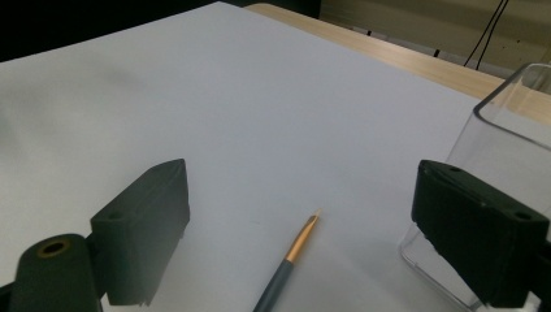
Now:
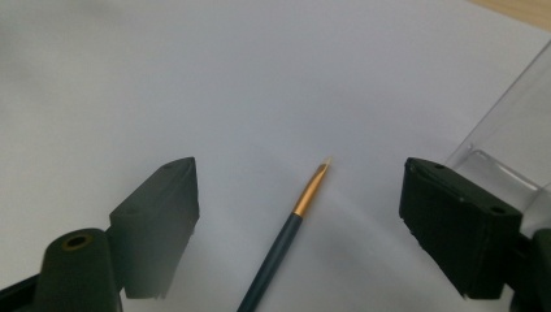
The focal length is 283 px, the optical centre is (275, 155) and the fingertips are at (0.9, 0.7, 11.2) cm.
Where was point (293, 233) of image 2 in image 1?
[284, 278]
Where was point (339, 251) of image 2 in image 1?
[329, 298]
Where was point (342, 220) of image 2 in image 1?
[331, 268]
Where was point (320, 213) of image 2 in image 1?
[310, 262]
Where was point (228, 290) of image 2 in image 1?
out of view
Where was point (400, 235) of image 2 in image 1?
[386, 283]
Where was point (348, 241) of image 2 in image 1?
[337, 288]
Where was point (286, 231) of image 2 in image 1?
[279, 276]
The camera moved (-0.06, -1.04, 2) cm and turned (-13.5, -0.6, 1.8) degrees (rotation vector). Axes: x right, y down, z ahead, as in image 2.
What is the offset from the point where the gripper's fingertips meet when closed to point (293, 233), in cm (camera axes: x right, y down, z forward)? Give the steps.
In image 1: (284, 278)
Lens distortion: small
With the camera's turn undone = (284, 278) rotated by (13.5, 0.6, -1.8) degrees = (289, 205)
Shift in y = 205 - 233 = -28 px
Pixels from centre = 205 - 155 = 50 px
Depth = (focal length * move down - pixels from centre * move ahead) / shift = (283 * (-1.04) - 50 * 2) / (-28) = (-294.32 - 100) / (-28) = -394.32 / (-28) = 14.1 cm
Right of the camera = (x - centre x) * depth / focal length = (293 - 275) * 14.1 / 283 = 0.9 cm
Down from the camera = (y - centre y) * depth / focal length = (233 - 155) * 14.1 / 283 = 3.9 cm
From the fingertips = (right, down, depth) - fingertips = (0.9, 3.9, 14.1) - (0.9, 0.7, 11.2) = (0.0, 3.2, 2.9) cm
Between the fingers? no
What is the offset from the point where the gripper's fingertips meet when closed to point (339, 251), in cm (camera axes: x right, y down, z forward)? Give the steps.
In image 1: (329, 298)
Lens distortion: small
With the camera's turn undone = (329, 298) rotated by (13.5, 0.6, -1.8) degrees = (331, 221)
Shift in y = 221 - 251 = -30 px
Pixels from centre = 221 - 155 = 66 px
Depth = (focal length * move down - pixels from centre * move ahead) / shift = (283 * (-1.04) - 66 * 2) / (-30) = (-294.32 - 132) / (-30) = -426.32 / (-30) = 14.2 cm
Right of the camera = (x - centre x) * depth / focal length = (339 - 275) * 14.2 / 283 = 3.2 cm
Down from the camera = (y - centre y) * depth / focal length = (251 - 155) * 14.2 / 283 = 4.8 cm
From the fingertips = (right, down, depth) - fingertips = (3.2, 4.8, 14.2) - (0.9, 0.7, 11.2) = (2.3, 4.1, 3.0) cm
Between the fingers? no
